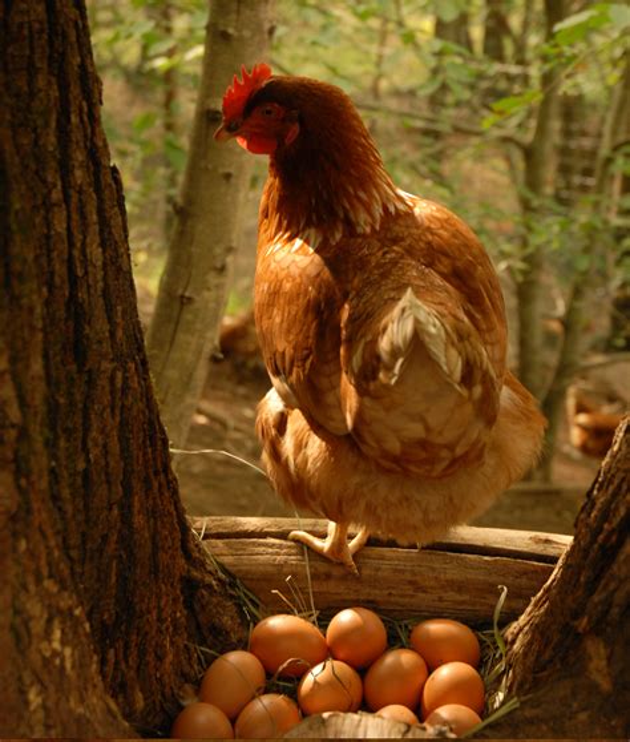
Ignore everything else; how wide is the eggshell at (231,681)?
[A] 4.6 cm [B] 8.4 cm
[A] 4.6 cm
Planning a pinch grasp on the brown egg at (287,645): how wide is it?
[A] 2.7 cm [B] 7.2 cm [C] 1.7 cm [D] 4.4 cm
[D] 4.4 cm
